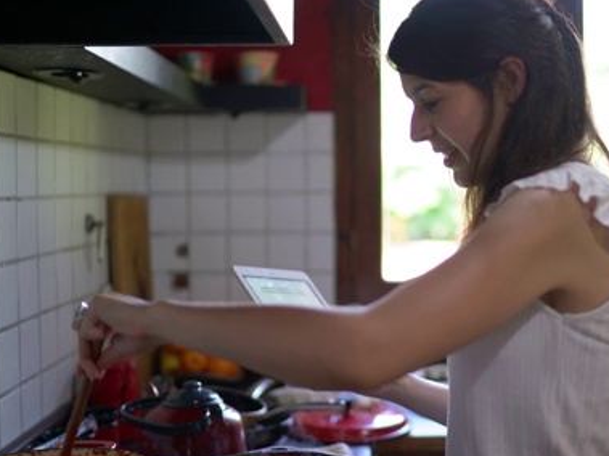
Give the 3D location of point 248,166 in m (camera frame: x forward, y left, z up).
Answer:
(2.55, 0.15, 0.17)

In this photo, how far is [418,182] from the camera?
450 centimetres

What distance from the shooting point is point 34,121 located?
1.76 m

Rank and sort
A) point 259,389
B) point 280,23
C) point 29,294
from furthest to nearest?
point 259,389, point 29,294, point 280,23

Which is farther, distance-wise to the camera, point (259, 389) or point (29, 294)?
point (259, 389)

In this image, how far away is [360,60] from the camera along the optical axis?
2499 millimetres

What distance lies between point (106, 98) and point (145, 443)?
959 millimetres

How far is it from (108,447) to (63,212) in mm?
812

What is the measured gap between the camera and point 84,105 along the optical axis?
2058mm

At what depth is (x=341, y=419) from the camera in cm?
186

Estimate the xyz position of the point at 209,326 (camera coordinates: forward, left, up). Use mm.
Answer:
(974, 96, -101)

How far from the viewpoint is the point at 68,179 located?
196 cm

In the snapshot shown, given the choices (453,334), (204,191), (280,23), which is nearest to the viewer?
(453,334)

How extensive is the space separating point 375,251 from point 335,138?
318 mm

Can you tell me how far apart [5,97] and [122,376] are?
0.64 meters

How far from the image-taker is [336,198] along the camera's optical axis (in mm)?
2521

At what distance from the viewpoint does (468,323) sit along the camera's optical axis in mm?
913

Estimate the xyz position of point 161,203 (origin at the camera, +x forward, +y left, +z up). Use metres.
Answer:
(2.57, 0.38, 0.07)

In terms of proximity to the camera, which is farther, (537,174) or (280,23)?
(280,23)

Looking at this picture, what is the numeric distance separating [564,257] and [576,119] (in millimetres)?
212

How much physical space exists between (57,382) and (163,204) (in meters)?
0.77

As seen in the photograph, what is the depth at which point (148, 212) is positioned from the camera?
256 cm

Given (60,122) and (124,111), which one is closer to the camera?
(60,122)
